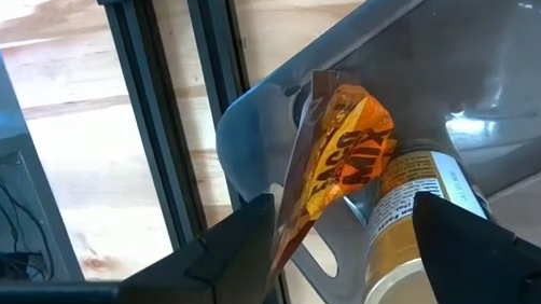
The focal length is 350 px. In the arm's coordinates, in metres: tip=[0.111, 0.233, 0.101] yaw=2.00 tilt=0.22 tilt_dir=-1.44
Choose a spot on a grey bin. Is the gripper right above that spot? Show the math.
Grey bin: at (525, 67)
Spot straight below the gripper: (368, 125)
Error right in the image ≈ 0.083 m
Error up in the image ≈ 0.036 m
Image right, in the arm's axes = (cos(yaw), sin(yaw)) = (cos(2.00), sin(2.00)) = (-0.416, 0.909)
Image up, in the arm's axes = (-sin(yaw), cos(yaw)) = (-0.909, -0.416)
Move = error right * image right + error up * image up = 0.083 * (-0.416, 0.909) + 0.036 * (-0.909, -0.416) = (-0.067, 0.060) m
Goal = tip + move = (0.111, 0.233) + (-0.067, 0.060) = (0.044, 0.293) m
Distance to move = sqrt((-0.067)^2 + 0.060^2) = 0.090 m
Lined up (within 0.02 m)? 0.090 >= 0.02, so no
